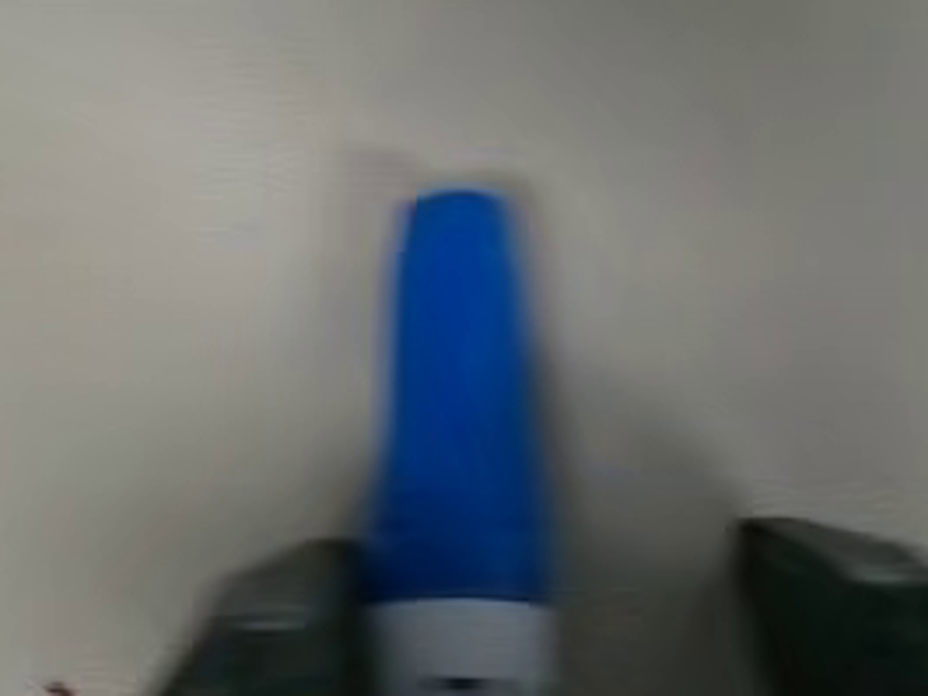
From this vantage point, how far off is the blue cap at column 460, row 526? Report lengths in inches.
3.9 in
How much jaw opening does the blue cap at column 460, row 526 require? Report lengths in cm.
1.0 cm
